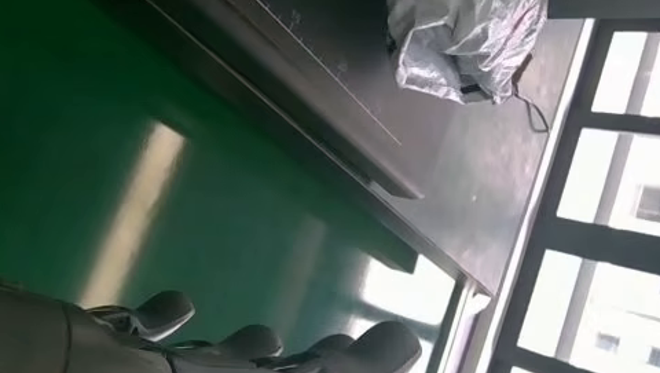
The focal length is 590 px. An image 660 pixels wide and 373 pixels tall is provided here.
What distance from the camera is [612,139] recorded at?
6.629 feet

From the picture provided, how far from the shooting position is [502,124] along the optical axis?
55.6cm

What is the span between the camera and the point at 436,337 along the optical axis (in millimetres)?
643

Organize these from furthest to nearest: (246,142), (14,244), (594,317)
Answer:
(594,317), (246,142), (14,244)

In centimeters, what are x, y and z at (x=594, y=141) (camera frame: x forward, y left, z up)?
(202.3, -84.5, 14.6)

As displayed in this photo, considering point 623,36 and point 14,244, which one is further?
point 623,36

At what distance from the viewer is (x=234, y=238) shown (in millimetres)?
381

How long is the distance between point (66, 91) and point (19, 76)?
24 mm

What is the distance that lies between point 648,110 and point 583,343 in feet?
2.537

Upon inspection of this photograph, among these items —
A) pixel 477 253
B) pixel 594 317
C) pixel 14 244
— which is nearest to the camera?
pixel 14 244

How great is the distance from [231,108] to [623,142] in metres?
1.923

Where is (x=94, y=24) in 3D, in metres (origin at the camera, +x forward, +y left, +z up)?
(0.279, 0.116, 0.080)

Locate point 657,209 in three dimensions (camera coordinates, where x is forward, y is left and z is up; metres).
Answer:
(1.919, -0.985, -0.072)

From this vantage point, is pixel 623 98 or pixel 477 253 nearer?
pixel 477 253

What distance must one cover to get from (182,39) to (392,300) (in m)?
0.351

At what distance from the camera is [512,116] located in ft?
1.877

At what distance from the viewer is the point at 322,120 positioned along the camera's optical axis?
31.8 cm

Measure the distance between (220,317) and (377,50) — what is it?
7.71 inches

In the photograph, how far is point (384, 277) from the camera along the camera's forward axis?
1.762 feet

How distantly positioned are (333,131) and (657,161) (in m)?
1.911

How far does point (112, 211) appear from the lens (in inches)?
12.00

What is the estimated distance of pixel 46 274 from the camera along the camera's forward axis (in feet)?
0.919

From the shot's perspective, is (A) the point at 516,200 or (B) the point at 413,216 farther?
(A) the point at 516,200
